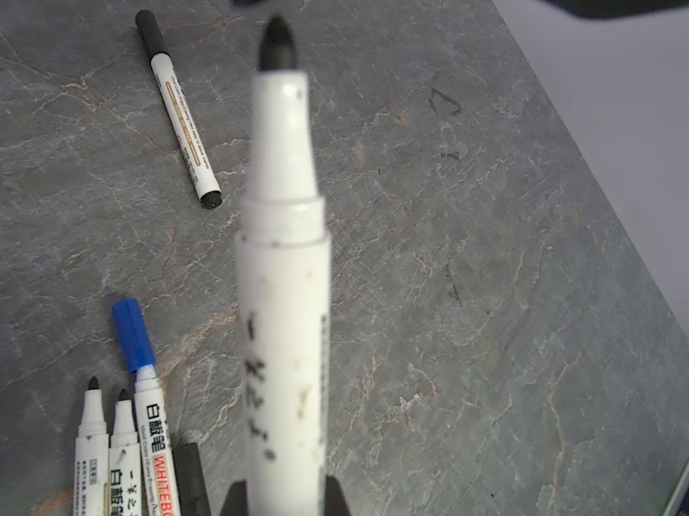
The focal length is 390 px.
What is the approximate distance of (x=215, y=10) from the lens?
309mm

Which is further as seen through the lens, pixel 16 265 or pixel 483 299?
pixel 483 299

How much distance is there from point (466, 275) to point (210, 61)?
0.861 ft

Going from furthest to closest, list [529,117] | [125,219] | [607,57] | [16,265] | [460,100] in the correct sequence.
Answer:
[607,57]
[529,117]
[460,100]
[125,219]
[16,265]

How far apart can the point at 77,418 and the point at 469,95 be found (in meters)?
0.47

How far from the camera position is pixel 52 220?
0.609 ft

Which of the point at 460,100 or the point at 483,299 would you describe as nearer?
the point at 483,299

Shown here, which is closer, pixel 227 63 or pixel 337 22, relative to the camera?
pixel 227 63

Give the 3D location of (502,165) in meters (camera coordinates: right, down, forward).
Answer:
(0.162, -0.090, 0.462)

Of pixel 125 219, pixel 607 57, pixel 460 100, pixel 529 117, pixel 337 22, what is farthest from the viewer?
pixel 607 57

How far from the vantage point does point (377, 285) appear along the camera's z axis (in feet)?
0.98

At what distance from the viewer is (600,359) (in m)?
0.43

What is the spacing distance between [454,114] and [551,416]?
28.3 cm

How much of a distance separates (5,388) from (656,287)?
2.189ft

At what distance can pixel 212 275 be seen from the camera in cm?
22.7

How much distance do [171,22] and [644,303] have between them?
22.47 inches

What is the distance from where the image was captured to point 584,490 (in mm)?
345

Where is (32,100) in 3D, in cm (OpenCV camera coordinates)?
(-17.8, -8.4, 20.1)

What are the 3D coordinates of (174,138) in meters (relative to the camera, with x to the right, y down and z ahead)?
(-0.111, -0.073, 0.245)

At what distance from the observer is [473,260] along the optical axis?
0.38 metres

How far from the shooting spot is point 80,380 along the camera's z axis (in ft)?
0.55

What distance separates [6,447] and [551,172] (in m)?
0.56

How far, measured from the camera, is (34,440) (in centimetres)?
15.0
